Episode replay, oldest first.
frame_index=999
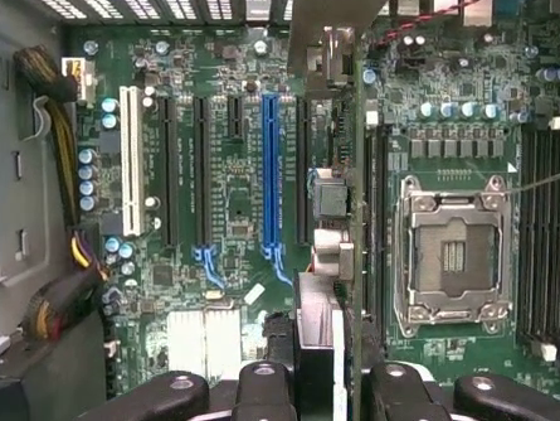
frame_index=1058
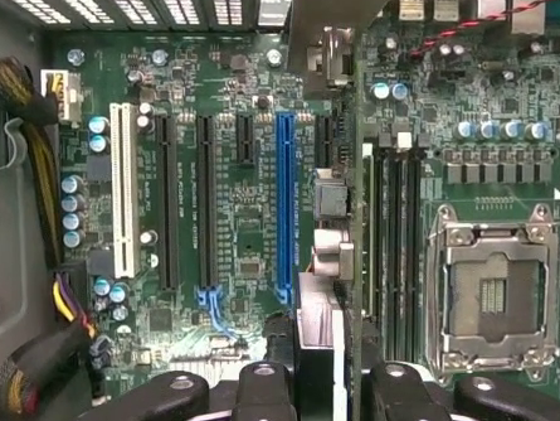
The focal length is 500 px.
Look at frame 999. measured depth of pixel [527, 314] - 32.0 centimeters
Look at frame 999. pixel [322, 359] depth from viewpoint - 11.9 centimeters
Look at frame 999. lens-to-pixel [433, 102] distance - 30.4 centimeters
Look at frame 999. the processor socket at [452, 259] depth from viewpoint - 31.3 centimeters
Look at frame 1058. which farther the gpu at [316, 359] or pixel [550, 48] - pixel [550, 48]
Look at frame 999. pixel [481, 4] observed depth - 27.1 centimeters
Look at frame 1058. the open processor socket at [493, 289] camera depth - 27.4 centimeters
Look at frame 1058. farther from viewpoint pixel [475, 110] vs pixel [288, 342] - pixel [475, 110]
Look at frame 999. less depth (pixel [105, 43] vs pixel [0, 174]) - pixel [0, 174]
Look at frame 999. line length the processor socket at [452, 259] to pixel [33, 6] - 27.9 centimeters
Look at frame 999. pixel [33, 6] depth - 25.1 centimeters
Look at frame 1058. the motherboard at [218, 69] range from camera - 25.4 centimeters
